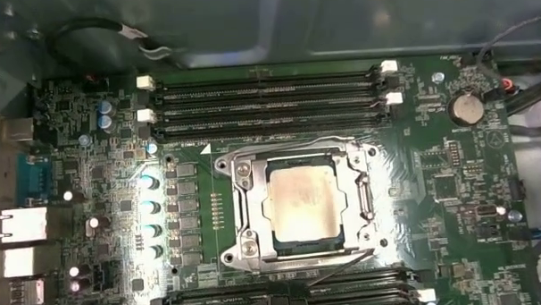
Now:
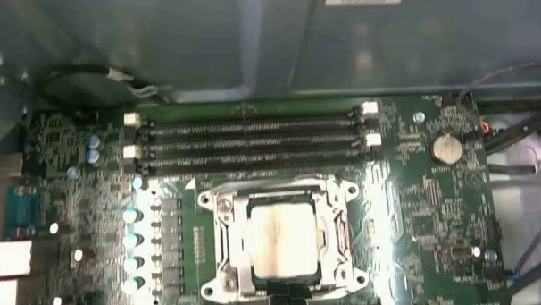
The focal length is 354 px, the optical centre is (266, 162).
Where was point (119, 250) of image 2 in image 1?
[134, 219]
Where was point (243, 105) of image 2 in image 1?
[257, 67]
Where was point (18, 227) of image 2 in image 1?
[30, 197]
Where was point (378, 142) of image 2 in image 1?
[399, 101]
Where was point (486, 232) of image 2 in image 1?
[510, 192]
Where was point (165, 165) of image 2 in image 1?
[180, 130]
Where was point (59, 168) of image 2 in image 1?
[70, 136]
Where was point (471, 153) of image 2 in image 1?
[492, 113]
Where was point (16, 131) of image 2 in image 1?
[24, 97]
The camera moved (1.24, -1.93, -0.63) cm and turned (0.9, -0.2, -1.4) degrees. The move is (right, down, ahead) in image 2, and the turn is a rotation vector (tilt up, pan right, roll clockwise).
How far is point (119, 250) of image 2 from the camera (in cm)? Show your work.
Match in image 1: (134, 219)
Lens distortion: small
Without the rotation = (134, 219) rotated by (-0.9, 0.2, 1.4) degrees = (134, 221)
Shift in y = 221 − 250 = -29 px
Pixels from centre = 221 − 162 = 59 px
Depth = (focal length × move down − pixels from centre × move ahead) / shift = (354 × (-1.93) − 59 × (-0.63)) / (-29) = (-683.22 − (-37.17)) / (-29) = -646.05 / (-29) = 22.3 cm
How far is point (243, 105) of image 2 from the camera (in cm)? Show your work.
Match in image 1: (257, 67)
Lens distortion: small
Without the rotation = (257, 67) rotated by (-0.9, 0.2, 1.4) degrees = (261, 73)
Shift in y = 73 − 105 = -32 px
Pixels from centre = 73 − 162 = -89 px
Depth = (focal length × move down − pixels from centre × move ahead) / shift = (354 × (-1.93) − (-89) × (-0.63)) / (-32) = (-683.22 − 56.07) / (-32) = -739.29 / (-32) = 23.1 cm
